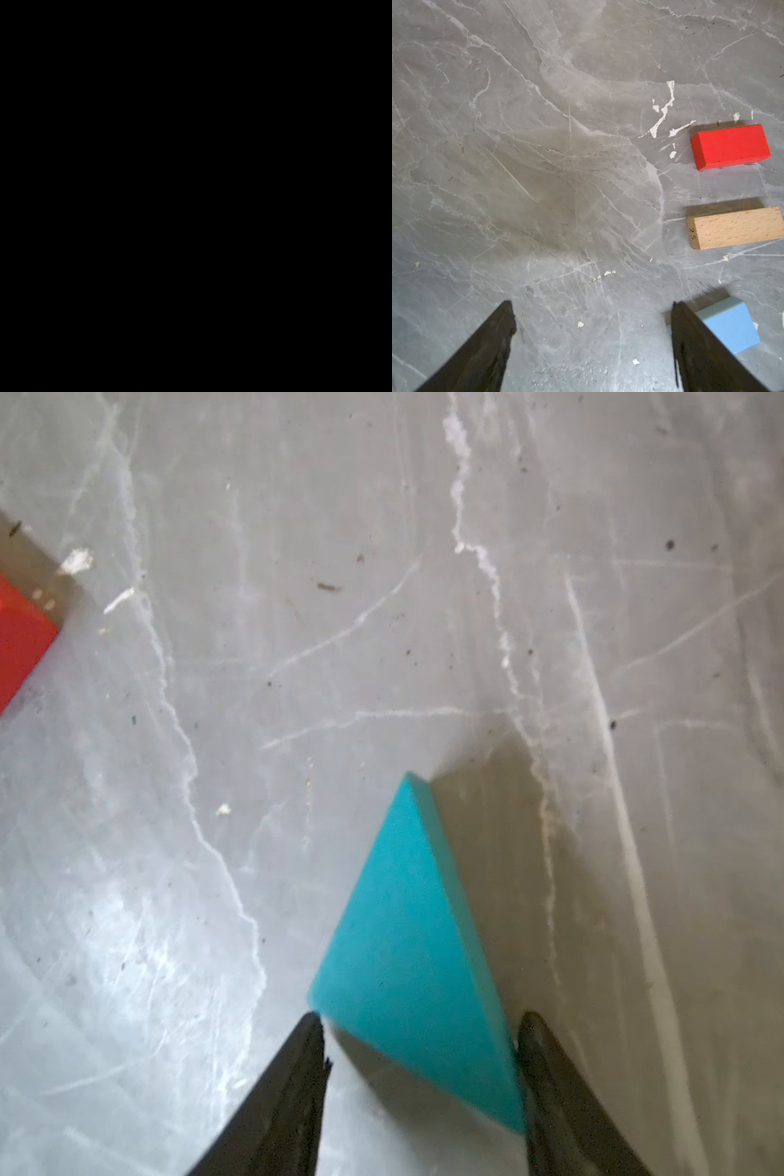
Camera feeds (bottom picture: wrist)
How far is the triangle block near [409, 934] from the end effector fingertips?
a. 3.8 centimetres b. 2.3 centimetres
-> b. 2.3 centimetres
